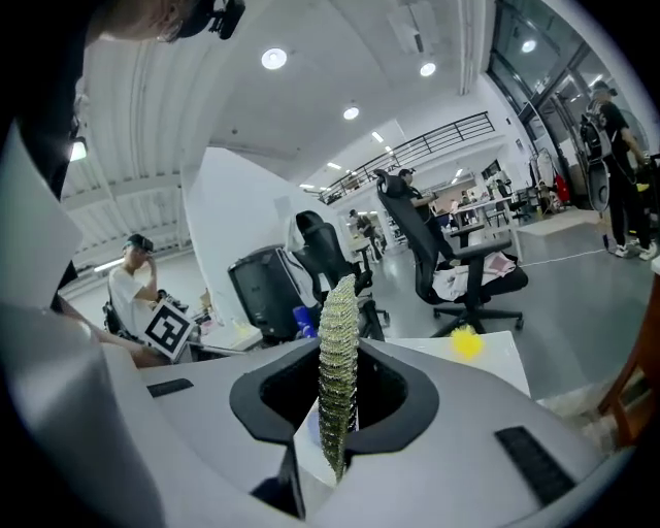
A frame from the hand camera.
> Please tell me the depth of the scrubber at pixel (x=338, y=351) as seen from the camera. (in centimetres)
Roughly 7.9 centimetres.
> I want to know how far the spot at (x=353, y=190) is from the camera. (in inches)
That's 235.3 inches.
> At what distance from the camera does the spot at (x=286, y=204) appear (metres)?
2.416 metres.
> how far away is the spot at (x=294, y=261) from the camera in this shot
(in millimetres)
1735 millimetres from the camera.
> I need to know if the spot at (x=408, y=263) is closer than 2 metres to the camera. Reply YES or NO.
NO
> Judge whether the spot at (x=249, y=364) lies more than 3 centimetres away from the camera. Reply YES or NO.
YES
